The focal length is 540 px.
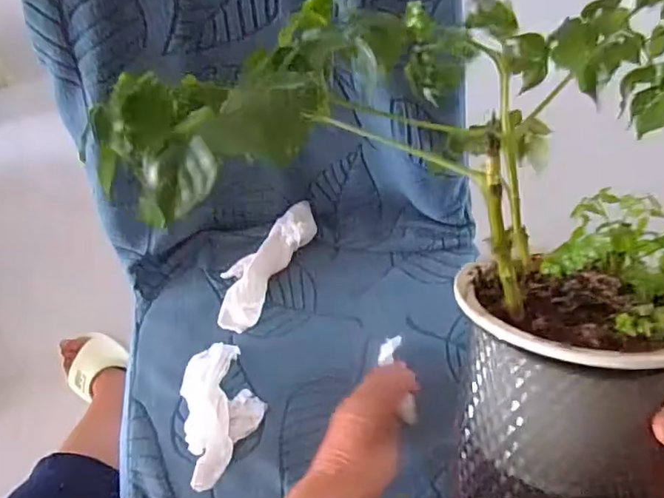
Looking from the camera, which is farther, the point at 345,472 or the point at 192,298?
the point at 192,298

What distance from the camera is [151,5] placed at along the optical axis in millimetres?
431

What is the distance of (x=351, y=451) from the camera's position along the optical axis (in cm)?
43.1

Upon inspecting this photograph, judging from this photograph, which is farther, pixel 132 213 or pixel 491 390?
pixel 132 213

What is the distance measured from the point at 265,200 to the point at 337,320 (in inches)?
6.38

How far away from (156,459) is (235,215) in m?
0.27

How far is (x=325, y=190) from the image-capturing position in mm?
630

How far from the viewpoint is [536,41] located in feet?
1.10

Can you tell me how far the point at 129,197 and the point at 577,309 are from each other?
46.8cm

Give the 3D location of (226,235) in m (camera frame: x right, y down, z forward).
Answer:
(-0.124, -0.015, 0.637)

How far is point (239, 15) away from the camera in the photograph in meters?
0.45

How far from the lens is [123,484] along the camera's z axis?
50.9cm

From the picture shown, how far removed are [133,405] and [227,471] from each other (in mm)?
126

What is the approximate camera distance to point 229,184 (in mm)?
612

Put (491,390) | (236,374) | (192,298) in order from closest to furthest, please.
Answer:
1. (491,390)
2. (236,374)
3. (192,298)

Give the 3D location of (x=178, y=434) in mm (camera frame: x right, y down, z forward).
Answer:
(-149, 181, 526)

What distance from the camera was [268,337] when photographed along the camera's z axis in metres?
0.58

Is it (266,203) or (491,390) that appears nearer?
(491,390)

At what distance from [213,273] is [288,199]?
121 mm

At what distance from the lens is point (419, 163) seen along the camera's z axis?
1.856 ft

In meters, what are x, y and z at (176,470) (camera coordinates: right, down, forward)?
(-0.147, 0.210, 0.511)

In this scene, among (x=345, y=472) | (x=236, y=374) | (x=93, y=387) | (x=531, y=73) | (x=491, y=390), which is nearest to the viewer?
(x=491, y=390)

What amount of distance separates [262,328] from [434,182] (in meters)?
0.24
